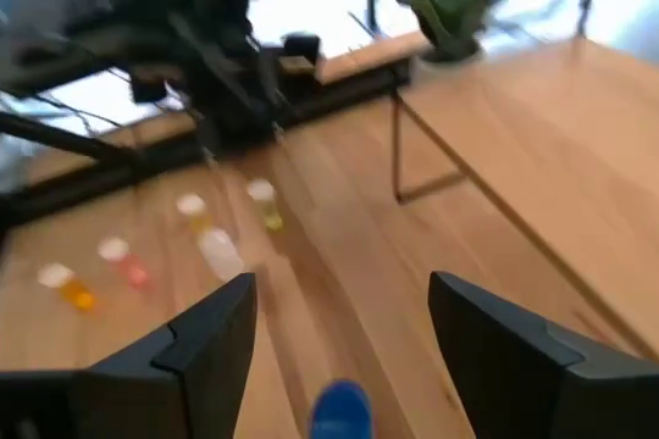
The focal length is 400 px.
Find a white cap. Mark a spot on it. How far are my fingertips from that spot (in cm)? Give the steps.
Where the fingertips would meet: at (350, 287), depth ≈ 10.9 cm
White cap: at (112, 249), depth ≈ 42.7 cm
Forward = object depth - fingertip depth = 42.7 - 10.9 = 31.8 cm
Right of the fingertips ≈ -22.7 cm
Down from the fingertips ≈ 1.3 cm
Distance = sqrt(forward^2 + right^2 + down^2) = sqrt(31.8^2 + (-22.7)^2 + 1.3^2) = 39.1 cm
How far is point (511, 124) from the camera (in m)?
0.31
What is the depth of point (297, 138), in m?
0.60
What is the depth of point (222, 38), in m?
0.38
